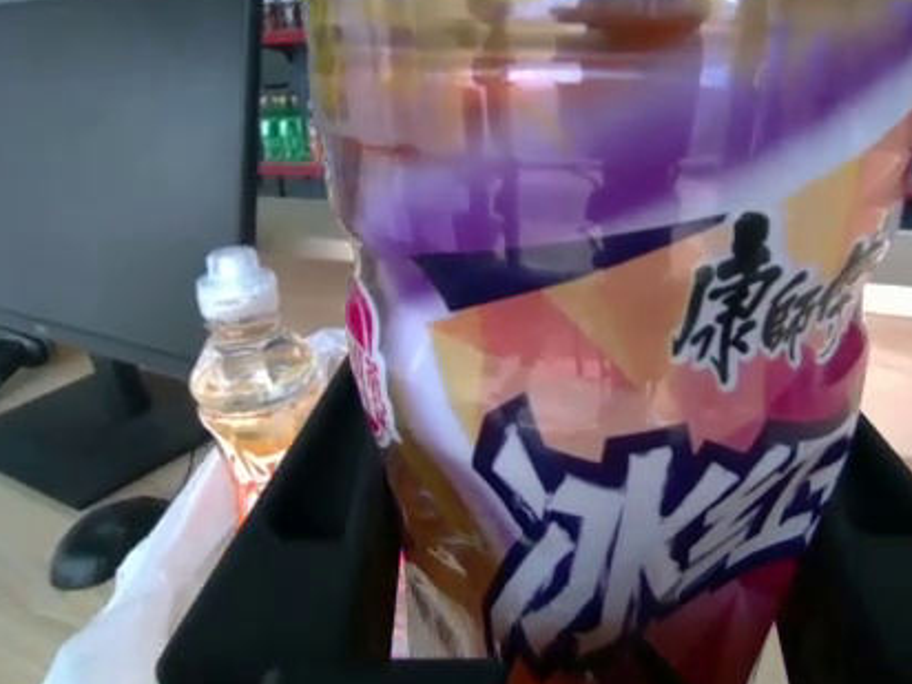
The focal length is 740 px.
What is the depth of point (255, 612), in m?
0.073
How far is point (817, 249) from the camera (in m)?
0.064
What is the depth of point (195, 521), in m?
0.426
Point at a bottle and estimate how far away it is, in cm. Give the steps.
Position in the image: (260, 379)
Edge pixels: (195, 398), (313, 353)
Size in pixels = sqrt((313 - 195)^2 + (398 - 353)^2) = 126 px
Actual size ≈ 6.2 cm
Distance = focal length * actual size / size in pixels = 740 * 6.2 / 126 = 36.4 cm
